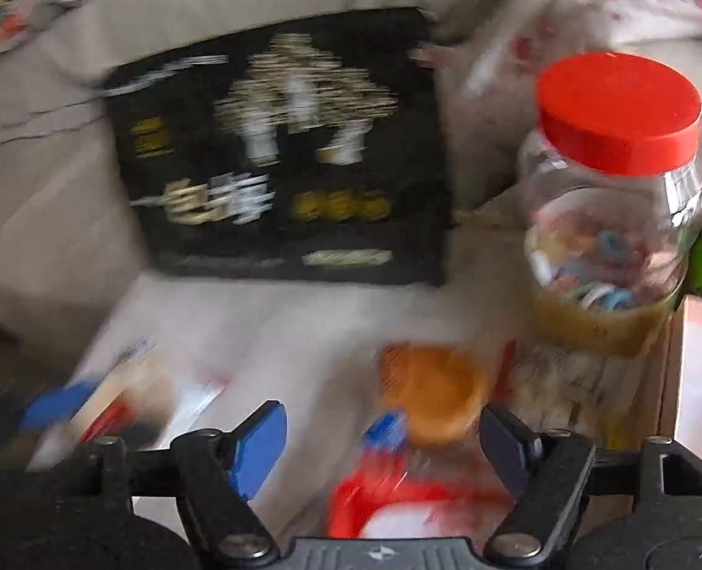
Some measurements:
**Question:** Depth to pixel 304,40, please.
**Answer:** Pixel 304,40 sits about 22.0 cm away.

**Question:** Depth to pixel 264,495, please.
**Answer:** Pixel 264,495 sits about 21.7 cm away.

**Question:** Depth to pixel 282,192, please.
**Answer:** Pixel 282,192 sits about 27.0 cm away.

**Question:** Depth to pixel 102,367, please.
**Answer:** Pixel 102,367 sits about 30.2 cm away.

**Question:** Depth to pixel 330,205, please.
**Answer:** Pixel 330,205 sits about 26.5 cm away.

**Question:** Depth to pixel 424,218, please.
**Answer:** Pixel 424,218 sits about 25.2 cm away.

